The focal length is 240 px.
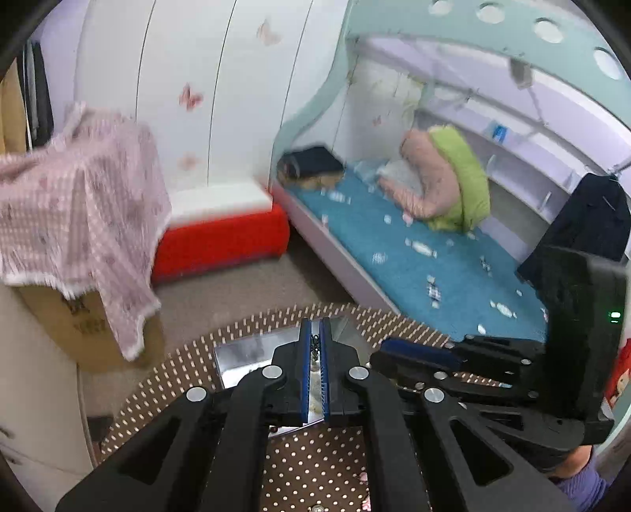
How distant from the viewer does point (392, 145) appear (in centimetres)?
174.2

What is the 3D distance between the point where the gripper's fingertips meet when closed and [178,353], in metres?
0.212

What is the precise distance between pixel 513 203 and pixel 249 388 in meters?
1.839

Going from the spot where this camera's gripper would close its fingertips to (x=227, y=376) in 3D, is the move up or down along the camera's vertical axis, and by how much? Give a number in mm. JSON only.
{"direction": "down", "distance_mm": 61}

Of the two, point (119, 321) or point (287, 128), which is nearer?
point (119, 321)

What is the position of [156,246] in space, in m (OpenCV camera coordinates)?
(-0.664, -0.073, 0.853)

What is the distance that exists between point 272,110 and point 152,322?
126.6 centimetres

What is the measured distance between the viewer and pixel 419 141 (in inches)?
48.94

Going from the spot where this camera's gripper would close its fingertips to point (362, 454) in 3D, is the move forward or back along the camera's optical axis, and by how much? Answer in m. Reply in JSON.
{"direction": "forward", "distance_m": 0.068}

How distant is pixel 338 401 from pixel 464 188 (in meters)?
1.435

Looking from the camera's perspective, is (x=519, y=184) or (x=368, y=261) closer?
(x=368, y=261)

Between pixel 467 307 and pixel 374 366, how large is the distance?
35.30 inches

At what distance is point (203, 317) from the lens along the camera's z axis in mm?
1060

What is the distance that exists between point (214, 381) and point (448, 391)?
0.768ft

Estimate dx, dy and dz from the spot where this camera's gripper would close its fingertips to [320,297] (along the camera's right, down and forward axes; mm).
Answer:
(17, 147, 1181)

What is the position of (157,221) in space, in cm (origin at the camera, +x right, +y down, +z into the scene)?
(-68.2, -18.5, 87.2)

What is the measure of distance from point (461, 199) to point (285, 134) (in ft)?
3.529

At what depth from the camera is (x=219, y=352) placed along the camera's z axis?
0.645 feet

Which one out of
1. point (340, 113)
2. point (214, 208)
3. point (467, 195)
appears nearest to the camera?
point (214, 208)

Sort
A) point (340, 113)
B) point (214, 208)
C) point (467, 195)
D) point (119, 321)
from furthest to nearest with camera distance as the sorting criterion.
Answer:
point (340, 113), point (467, 195), point (214, 208), point (119, 321)

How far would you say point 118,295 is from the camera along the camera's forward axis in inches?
18.92

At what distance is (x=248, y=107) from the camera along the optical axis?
1.065 metres

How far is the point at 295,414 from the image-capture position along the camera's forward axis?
0.217 ft

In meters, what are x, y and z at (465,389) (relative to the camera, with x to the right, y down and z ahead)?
(0.076, 0.064, 0.096)

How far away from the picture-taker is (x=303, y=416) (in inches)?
2.63

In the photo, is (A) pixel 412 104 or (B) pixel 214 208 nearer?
(B) pixel 214 208

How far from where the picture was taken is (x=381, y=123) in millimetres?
1558
